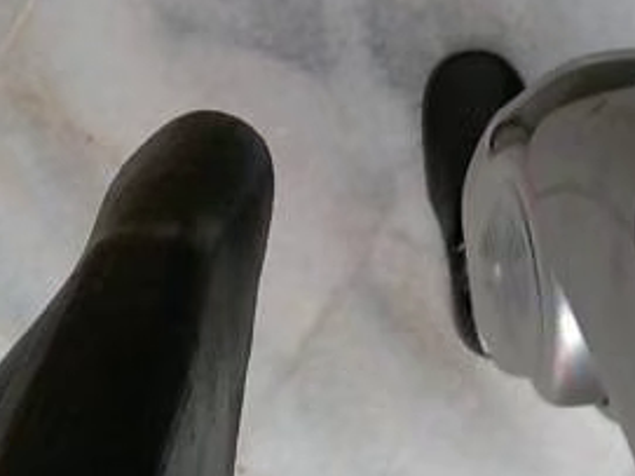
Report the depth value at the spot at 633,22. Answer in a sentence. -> The camera sees the spot at 633,22 at a depth of 57.5 cm.
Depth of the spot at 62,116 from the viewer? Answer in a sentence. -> Seen from the camera, the spot at 62,116 lies at a depth of 62.9 cm.
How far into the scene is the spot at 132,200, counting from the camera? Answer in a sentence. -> The range from the camera to the spot at 132,200 is 8.4 cm.
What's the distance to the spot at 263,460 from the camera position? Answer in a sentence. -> The camera depth at the spot at 263,460 is 66.8 cm.
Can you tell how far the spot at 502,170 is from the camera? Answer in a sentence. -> The distance from the camera to the spot at 502,170 is 32.0 cm.
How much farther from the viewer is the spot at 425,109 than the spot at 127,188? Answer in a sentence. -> The distance from the camera to the spot at 425,109 exceeds that to the spot at 127,188 by 50.4 cm.
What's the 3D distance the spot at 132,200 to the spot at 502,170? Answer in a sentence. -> The Euclidean distance from the spot at 132,200 to the spot at 502,170 measures 25.0 cm.
